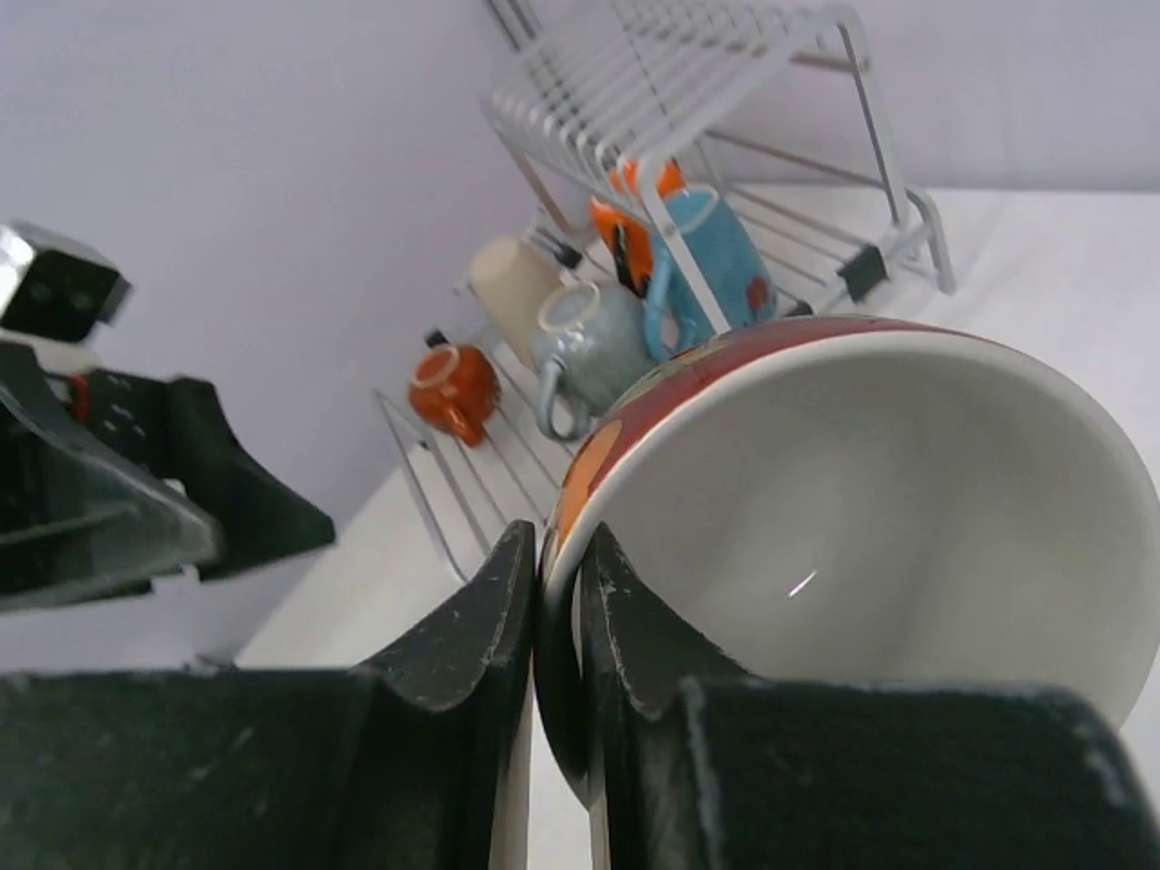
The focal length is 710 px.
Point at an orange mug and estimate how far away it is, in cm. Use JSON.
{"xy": [454, 394], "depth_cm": 61.4}
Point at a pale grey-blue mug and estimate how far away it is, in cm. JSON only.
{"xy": [589, 352], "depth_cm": 51.2}
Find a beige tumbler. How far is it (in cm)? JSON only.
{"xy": [513, 280], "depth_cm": 59.0}
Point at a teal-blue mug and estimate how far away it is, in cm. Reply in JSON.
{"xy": [718, 243], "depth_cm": 49.6}
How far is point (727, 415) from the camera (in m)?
0.18
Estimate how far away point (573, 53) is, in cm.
56.9
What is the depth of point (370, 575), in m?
0.68
